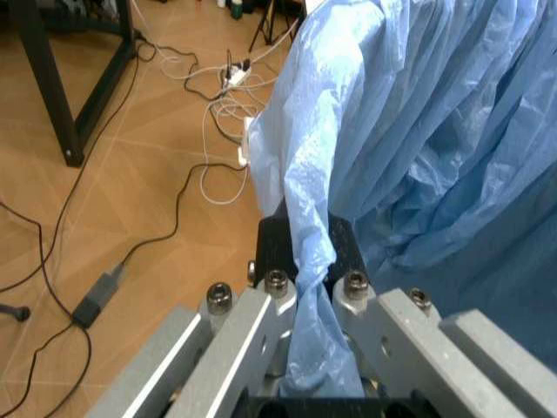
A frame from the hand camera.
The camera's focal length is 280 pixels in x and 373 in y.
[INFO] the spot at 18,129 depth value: 116.0 cm
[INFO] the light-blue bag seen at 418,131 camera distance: 16.1 cm
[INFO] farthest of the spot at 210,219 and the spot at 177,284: The spot at 210,219
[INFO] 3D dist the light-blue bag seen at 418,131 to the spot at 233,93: 153.7 cm
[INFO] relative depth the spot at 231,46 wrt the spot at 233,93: 27.7 cm
